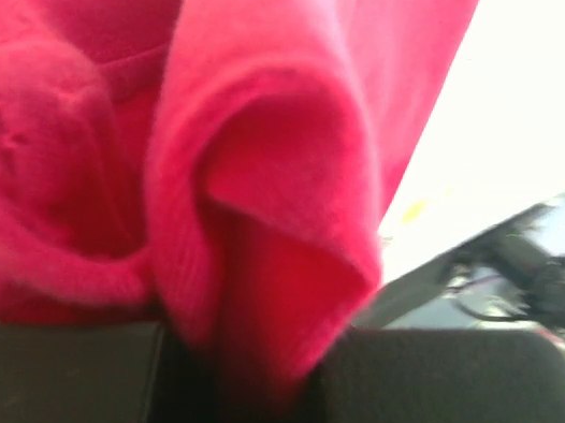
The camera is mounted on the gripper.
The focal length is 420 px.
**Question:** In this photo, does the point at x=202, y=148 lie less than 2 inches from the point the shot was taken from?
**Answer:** nope

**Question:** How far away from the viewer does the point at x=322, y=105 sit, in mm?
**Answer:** The camera is 72 millimeters from the point at x=322, y=105.

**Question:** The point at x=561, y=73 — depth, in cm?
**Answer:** Close to 34.1 centimeters.

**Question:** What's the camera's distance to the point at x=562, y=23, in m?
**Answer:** 0.288 meters, roughly.

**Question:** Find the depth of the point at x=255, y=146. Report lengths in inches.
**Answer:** Maybe 3.1 inches.

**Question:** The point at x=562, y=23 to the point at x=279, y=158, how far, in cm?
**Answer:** I get 30.6 centimeters.

